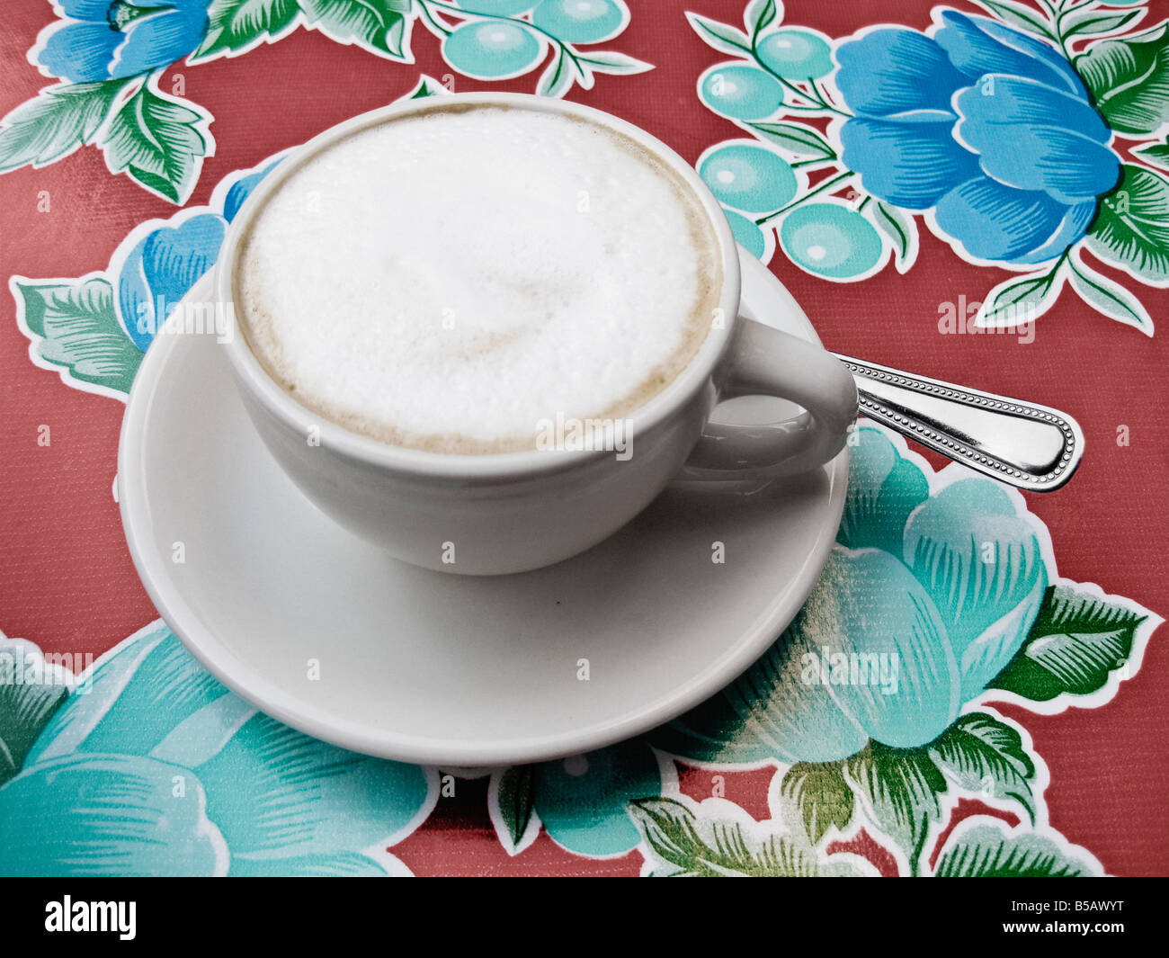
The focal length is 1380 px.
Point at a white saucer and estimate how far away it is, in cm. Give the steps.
Location: (451, 623)
Endpoints: (129, 548), (790, 618)
Size in the image = √((790 - 129)² + (618 - 548)²) = 665 px
Actual size ≈ 14.1 cm
Depth = focal length × actual size / size in the image = 1380 × 14.1 / 665 = 29.3 cm
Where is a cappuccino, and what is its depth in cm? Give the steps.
Location: (476, 276)
Endpoints: (234, 294), (718, 262)
Size in the image = √((718 - 234)² + (294 - 262)²) = 485 px
Actual size ≈ 9.7 cm
Depth = focal length × actual size / size in the image = 1380 × 9.7 / 485 = 27.6 cm
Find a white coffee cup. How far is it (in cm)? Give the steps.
Location: (548, 481)
Endpoints: (257, 429), (856, 401)
Size in the image = √((856 - 257)² + (429 - 401)²) = 600 px
Actual size ≈ 11.7 cm
Depth = focal length × actual size / size in the image = 1380 × 11.7 / 600 = 26.9 cm
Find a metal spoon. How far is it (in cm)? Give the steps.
Location: (974, 425)
Endpoints: (834, 353), (1079, 463)
Size in the image = √((1079 - 834)² + (463 - 353)²) = 269 px
Actual size ≈ 6.8 cm
Depth = focal length × actual size / size in the image = 1380 × 6.8 / 269 = 34.9 cm
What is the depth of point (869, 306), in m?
0.381
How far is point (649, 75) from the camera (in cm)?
43.7
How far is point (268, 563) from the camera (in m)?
0.298
